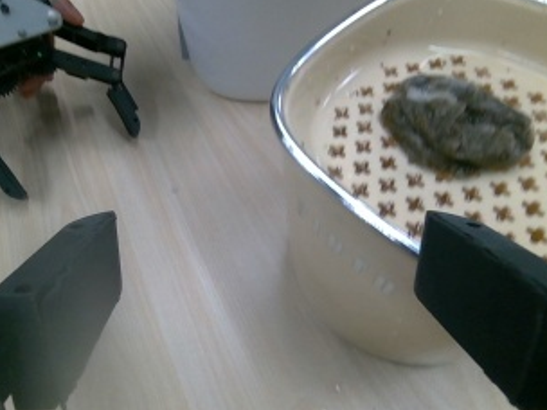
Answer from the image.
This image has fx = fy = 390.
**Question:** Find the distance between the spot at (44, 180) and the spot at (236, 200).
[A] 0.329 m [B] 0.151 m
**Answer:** [B]

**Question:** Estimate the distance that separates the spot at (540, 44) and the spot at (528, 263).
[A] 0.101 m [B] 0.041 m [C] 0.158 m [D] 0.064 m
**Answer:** [C]

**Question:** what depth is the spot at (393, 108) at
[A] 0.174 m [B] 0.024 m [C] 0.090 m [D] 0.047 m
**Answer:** [A]

